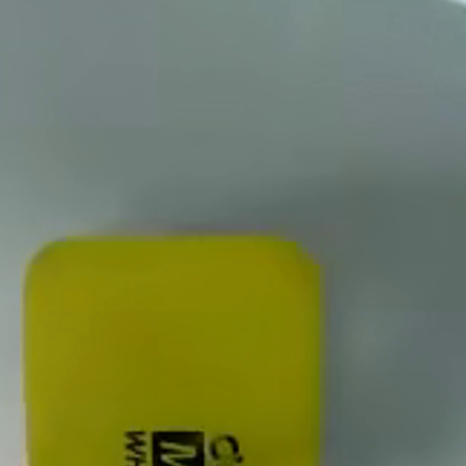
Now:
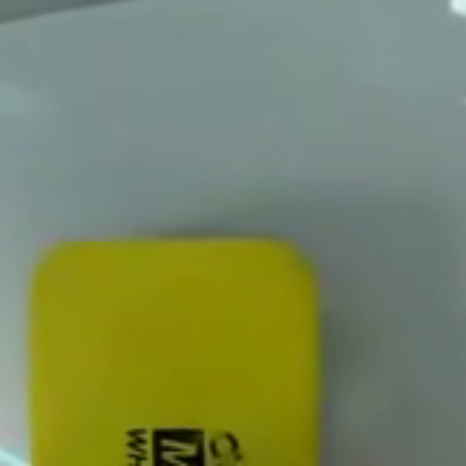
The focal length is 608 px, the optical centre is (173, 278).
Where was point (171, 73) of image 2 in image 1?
[1, 27]
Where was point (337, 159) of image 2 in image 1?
[136, 98]
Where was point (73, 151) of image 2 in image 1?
out of view
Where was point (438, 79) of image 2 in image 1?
[245, 26]
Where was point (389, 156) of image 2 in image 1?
[186, 95]
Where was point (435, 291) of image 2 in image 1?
[221, 217]
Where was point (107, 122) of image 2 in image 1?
out of view
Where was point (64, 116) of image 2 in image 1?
out of view
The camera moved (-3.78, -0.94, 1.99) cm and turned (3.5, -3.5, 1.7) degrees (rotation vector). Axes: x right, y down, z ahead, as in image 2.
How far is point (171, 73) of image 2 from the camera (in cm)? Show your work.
Same point in image 1: (1, 27)
Lens distortion: too large to triangulate
Depth by eye ~ 13.4 cm
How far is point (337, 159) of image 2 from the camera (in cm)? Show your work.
Same point in image 1: (136, 98)
Lens distortion: too large to triangulate
Depth by eye ~ 13.0 cm
